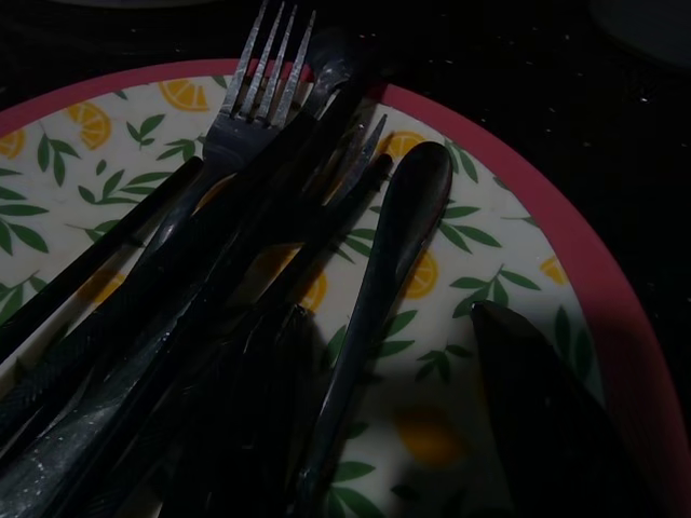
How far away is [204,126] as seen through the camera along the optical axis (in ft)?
0.470

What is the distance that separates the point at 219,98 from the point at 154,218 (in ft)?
0.162

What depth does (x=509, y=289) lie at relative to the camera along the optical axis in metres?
0.114

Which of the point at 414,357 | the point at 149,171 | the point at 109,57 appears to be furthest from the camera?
the point at 109,57

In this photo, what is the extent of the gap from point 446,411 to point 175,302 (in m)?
0.066

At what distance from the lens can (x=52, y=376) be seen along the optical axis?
8.3 centimetres

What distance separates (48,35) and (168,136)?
0.336 ft

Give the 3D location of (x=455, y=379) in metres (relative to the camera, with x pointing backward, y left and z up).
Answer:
(-0.105, -0.025, -0.029)

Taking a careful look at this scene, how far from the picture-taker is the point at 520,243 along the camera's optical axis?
12.1 centimetres

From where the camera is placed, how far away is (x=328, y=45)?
157mm

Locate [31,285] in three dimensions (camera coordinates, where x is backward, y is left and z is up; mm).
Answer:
(-113, 83, -7)

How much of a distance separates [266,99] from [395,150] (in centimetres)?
4.9

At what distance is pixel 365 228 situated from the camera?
0.114 m

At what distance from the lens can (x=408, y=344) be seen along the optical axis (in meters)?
0.109

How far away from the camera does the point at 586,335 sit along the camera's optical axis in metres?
0.104

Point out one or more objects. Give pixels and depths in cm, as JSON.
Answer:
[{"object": "dark spoon", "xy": [393, 232], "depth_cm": 11.2}, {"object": "fork", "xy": [255, 91], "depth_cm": 14.5}]

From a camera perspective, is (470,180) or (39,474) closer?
(39,474)

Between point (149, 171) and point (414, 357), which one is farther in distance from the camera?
point (149, 171)
